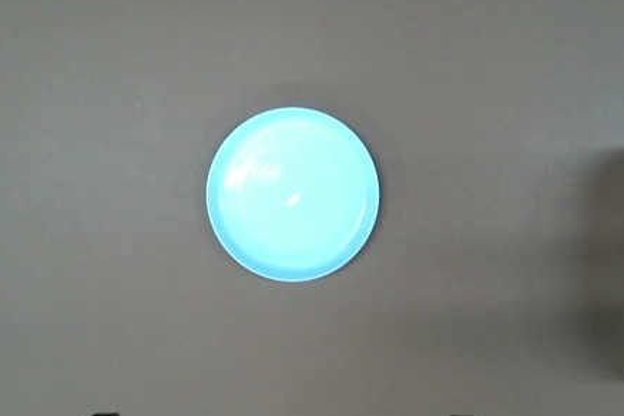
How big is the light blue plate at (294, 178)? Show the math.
Real size ≈ 18.7 cm
Edge pixels: (293, 107), (293, 281)
Apparent size = 281 - 107 = 174 px
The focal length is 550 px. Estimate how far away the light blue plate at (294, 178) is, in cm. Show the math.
Depth = focal length × real size / apparent size = 550 × 18.7 / 174 = 59.1 cm
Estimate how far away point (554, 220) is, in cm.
60.0
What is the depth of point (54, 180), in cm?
61.8
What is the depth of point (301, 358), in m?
0.62
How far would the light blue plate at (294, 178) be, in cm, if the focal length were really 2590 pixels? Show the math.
Depth = focal length × real size / apparent size = 2590 × 18.7 / 174 = 278.4 cm
